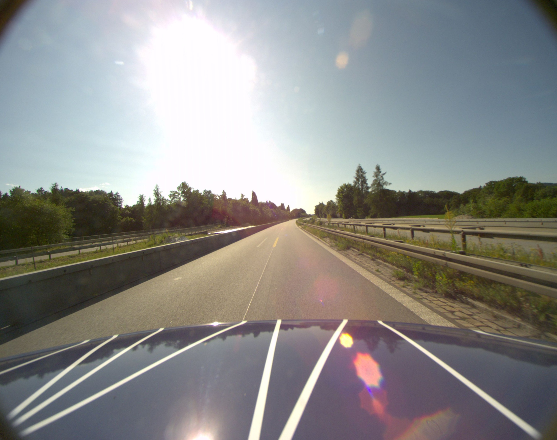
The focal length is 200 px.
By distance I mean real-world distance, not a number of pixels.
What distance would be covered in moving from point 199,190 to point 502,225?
67512 mm

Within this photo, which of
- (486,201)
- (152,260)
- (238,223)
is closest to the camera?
(152,260)

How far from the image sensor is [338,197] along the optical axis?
62585mm

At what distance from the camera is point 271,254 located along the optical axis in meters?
9.53

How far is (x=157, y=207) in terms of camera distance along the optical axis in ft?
165

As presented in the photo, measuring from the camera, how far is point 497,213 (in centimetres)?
1760

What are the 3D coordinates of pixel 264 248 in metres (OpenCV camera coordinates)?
(-0.87, 1.54, 11.58)

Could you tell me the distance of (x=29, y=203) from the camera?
23.4 m

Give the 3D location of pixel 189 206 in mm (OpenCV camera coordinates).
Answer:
(-27986, -4867, 60580)

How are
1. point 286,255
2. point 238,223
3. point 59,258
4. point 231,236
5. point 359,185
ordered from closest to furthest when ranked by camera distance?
1. point 286,255
2. point 231,236
3. point 59,258
4. point 359,185
5. point 238,223

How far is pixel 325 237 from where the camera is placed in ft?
47.8

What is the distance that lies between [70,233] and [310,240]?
3761cm

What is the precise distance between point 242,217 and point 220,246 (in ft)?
168

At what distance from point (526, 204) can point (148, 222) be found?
59.2 m

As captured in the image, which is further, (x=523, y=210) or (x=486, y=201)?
(x=486, y=201)

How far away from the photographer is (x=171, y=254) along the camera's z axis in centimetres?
708

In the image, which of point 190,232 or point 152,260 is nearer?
point 152,260

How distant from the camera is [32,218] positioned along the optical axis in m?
23.2

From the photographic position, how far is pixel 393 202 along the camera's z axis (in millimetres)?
43113

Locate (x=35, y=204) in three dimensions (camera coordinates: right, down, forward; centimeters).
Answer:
(-2941, -216, 2357)

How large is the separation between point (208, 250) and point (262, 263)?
13.8 feet

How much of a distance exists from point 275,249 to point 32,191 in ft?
113
